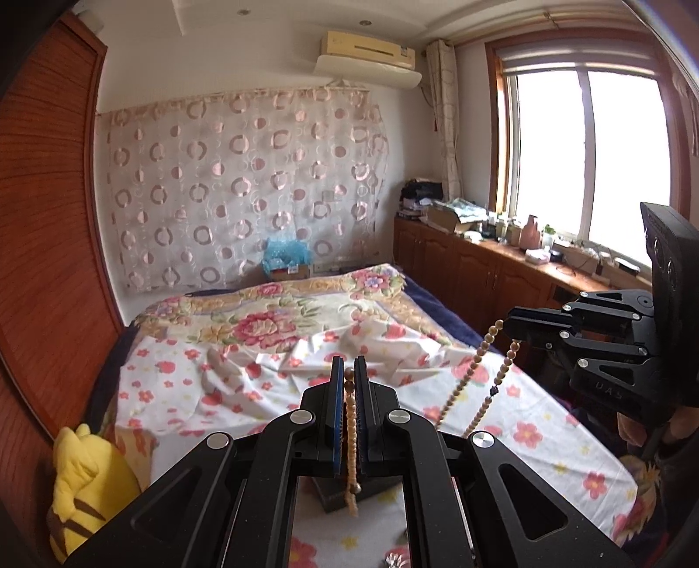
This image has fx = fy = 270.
larger camera distance the point at x=459, y=102 or the point at x=550, y=340 = The point at x=459, y=102
lens-to-point at x=550, y=175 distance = 1.37 metres
the point at x=383, y=171-to-point at x=385, y=251 depth gap = 0.33 metres
depth reading for the point at x=188, y=398 = 0.68 metres
